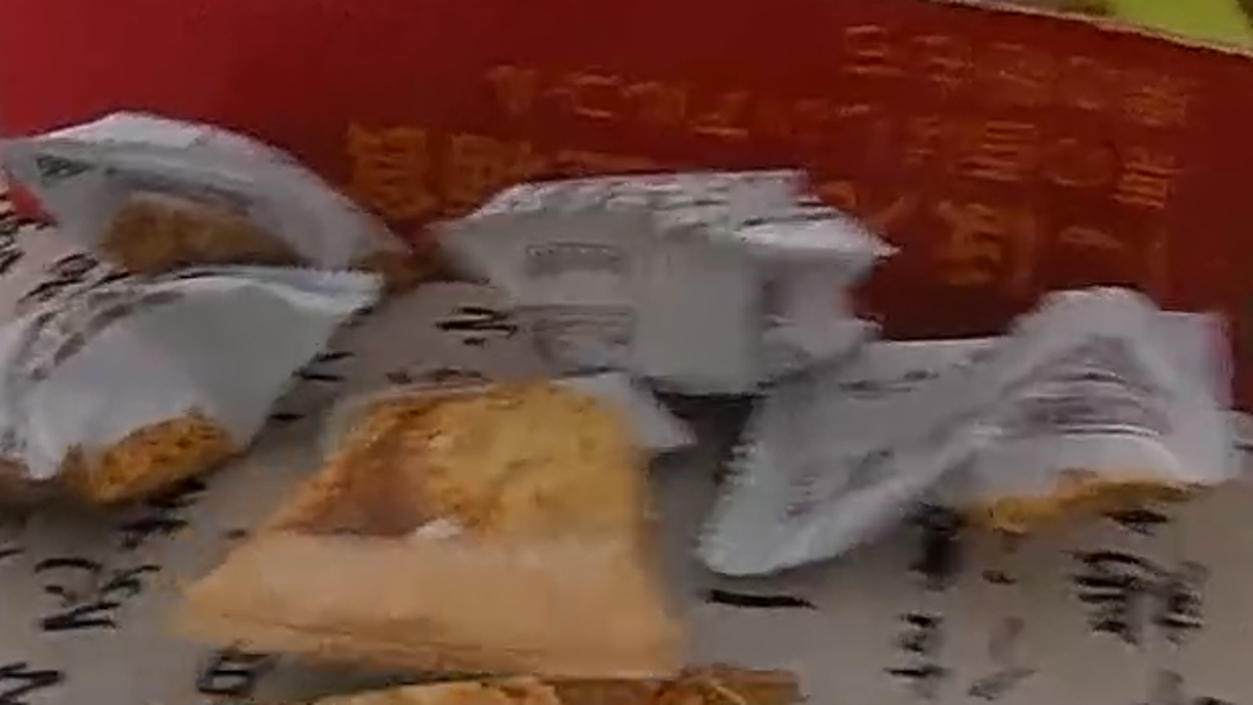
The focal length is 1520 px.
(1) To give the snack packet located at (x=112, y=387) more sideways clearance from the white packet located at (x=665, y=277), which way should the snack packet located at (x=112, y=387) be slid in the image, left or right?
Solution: left
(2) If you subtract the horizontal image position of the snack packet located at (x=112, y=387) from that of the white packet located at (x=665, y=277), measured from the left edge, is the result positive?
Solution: yes
